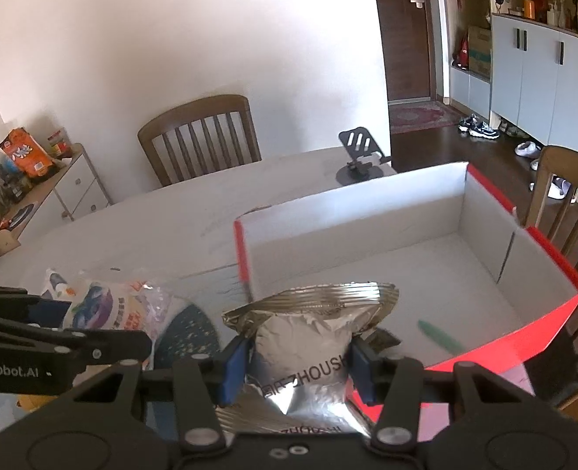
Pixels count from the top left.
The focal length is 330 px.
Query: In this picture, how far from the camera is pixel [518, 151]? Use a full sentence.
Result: Pixel [518, 151] has a depth from the camera of 180.2 cm.
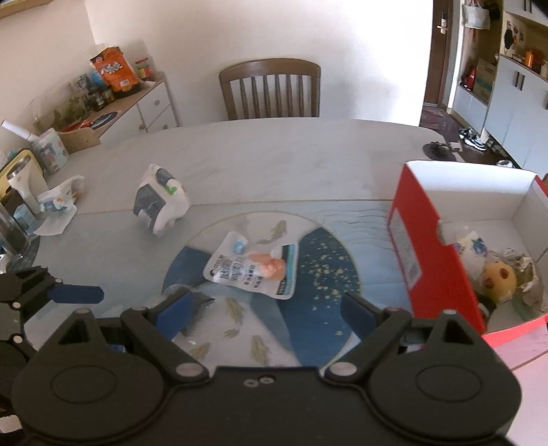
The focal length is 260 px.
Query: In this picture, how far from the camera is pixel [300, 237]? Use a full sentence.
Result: Pixel [300, 237] has a depth from the camera of 34.5 cm.
